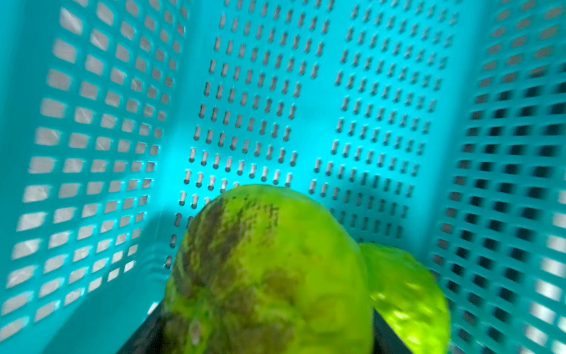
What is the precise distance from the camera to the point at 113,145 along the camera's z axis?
0.430 ft

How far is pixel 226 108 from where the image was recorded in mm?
179

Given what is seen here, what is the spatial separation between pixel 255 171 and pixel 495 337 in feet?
0.537

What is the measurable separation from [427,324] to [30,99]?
0.194m

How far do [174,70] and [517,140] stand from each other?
20.8 centimetres

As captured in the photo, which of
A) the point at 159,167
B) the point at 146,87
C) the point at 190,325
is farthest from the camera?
the point at 159,167

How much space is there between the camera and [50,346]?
117 mm

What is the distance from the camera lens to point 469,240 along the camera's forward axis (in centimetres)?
17.2

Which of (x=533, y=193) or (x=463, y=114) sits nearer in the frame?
(x=533, y=193)

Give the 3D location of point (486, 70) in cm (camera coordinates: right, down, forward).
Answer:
(13.6, -6.8, 17.8)

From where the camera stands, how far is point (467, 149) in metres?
0.182

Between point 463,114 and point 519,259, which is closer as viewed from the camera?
point 519,259

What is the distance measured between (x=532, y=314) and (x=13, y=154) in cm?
23.4

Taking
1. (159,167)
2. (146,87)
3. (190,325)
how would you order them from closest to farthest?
(190,325) → (146,87) → (159,167)

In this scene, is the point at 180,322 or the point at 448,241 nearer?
the point at 180,322

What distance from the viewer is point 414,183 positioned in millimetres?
196

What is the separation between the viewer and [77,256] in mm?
127

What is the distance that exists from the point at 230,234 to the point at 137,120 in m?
0.111

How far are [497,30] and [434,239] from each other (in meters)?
0.139

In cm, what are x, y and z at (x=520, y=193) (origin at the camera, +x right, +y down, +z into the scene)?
(12.7, 0.8, 14.5)

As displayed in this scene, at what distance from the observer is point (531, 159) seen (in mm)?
143

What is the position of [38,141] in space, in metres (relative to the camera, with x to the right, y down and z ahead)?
(-0.095, -0.013, 0.093)

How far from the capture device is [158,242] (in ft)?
0.602
